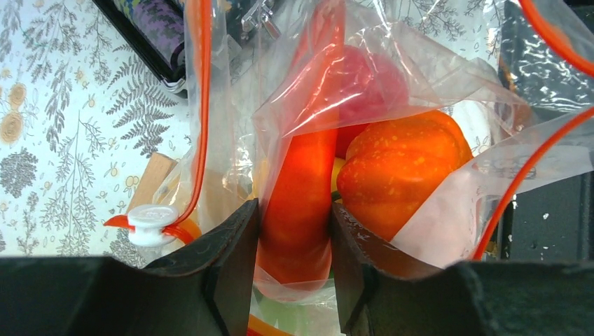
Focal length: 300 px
To tow the wooden block @ (162, 164) further from the centre of the photo, which side of it should the rope be tied to, right or left?

Left

If the right side of the image is trimmed away right up to the gripper, is the wooden block @ (162, 164) removed?

No

